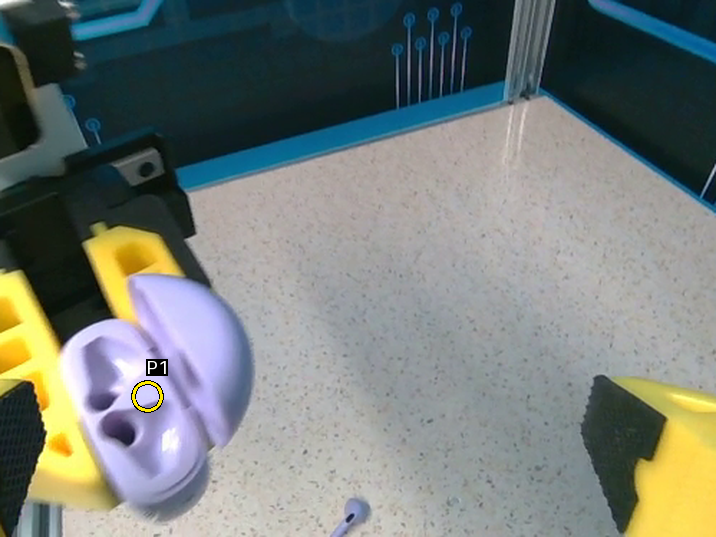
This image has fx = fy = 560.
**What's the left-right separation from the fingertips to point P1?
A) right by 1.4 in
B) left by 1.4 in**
B

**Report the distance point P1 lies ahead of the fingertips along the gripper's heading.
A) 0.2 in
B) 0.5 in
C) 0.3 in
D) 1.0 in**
D

